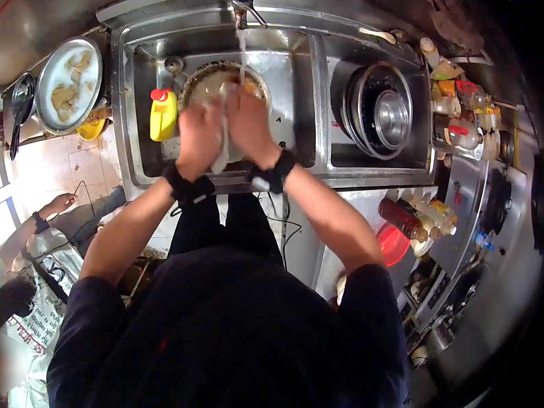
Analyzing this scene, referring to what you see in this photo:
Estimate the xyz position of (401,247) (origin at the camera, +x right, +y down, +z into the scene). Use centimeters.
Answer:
(57.3, 18.2, 76.9)

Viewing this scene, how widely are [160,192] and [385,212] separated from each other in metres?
0.705

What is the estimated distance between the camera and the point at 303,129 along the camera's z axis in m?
0.701

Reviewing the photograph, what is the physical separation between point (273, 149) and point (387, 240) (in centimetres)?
68.8

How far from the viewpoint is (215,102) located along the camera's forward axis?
0.274 metres

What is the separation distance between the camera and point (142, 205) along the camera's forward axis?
0.266 metres

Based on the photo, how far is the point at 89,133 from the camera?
79.6 centimetres

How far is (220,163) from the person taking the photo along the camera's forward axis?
31.0cm

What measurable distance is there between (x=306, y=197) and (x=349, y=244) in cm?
10.2

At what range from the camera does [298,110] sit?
27.27 inches

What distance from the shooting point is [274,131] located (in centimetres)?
72.1

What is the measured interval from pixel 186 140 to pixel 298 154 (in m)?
0.487

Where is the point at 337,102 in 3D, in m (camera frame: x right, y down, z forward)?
(0.264, -0.376, 0.699)

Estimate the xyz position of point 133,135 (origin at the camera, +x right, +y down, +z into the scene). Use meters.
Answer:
(-0.366, -0.191, 0.453)

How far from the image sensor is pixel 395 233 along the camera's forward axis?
0.745 metres

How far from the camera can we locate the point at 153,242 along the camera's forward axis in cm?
135.4

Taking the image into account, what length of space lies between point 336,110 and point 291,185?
567mm

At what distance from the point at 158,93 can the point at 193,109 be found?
0.783 feet
